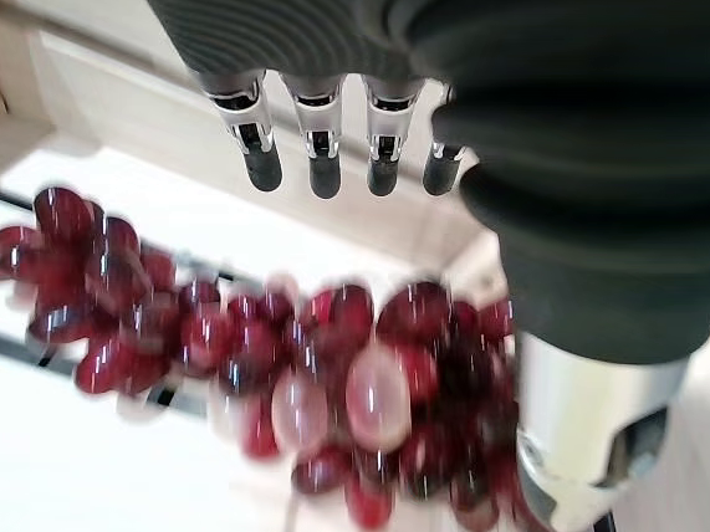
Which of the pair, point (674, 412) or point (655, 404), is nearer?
point (655, 404)

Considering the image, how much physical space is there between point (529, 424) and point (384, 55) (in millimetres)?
77

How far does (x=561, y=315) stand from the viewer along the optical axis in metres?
0.060

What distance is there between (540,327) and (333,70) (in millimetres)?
65

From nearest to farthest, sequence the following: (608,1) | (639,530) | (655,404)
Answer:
(608,1) → (655,404) → (639,530)

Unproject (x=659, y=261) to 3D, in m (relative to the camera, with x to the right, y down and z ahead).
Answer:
(0.038, -0.001, 0.049)

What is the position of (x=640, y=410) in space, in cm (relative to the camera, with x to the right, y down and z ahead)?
(4.6, 2.3, 6.2)

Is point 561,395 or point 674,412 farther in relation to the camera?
point 674,412

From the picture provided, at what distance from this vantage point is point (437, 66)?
5.7 cm

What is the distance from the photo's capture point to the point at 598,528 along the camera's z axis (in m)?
0.133

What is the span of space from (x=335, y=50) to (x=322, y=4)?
0.55 inches

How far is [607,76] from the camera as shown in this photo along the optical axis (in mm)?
46

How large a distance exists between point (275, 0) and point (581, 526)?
4.59 inches

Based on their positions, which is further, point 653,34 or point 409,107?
point 409,107

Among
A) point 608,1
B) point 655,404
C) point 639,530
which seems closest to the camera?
point 608,1

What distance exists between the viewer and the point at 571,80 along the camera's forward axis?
4.7 centimetres

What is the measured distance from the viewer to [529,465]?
0.257ft

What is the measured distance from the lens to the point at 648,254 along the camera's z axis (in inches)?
1.93

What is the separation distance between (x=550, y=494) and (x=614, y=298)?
0.049 metres

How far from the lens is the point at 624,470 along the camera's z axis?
0.070m

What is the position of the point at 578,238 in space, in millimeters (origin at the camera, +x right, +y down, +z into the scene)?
(29, -4, 52)

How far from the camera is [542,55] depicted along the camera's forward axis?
0.154 ft

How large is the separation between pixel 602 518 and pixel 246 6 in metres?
0.182
